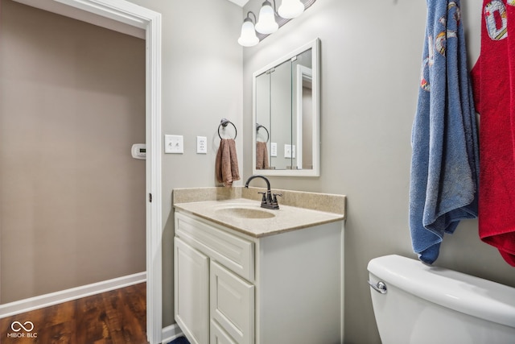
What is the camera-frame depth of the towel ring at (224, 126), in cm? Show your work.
Opposite edges: (222, 118), (222, 138)
Real span parallel to the image plane ≈ 15.0 cm
Span in the image = 138 − 118 = 20 px
Focal length ≈ 240 px
Distance from the camera = focal length × real span / span in the image = 240 × 15.0 / 20 = 180.0 cm
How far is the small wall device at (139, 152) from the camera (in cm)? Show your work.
Opposite edges: (138, 143), (138, 159)
Real span parallel to the image plane ≈ 14.9 cm
Span in the image = 159 − 143 = 16 px
Distance from the camera = focal length × real span / span in the image = 240 × 14.9 / 16 = 223.5 cm
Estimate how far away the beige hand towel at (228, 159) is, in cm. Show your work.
Opposite edges: (227, 138), (227, 185)
Real span parallel to the image plane ≈ 34.2 cm
Span in the image = 185 − 138 = 47 px
Distance from the camera = focal length × real span / span in the image = 240 × 34.2 / 47 = 174.6 cm
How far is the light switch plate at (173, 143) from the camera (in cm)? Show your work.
Opposite edges: (173, 134), (173, 153)
Real span parallel to the image plane ≈ 12.4 cm
Span in the image = 153 − 134 = 19 px
Distance from the camera = focal length × real span / span in the image = 240 × 12.4 / 19 = 156.6 cm
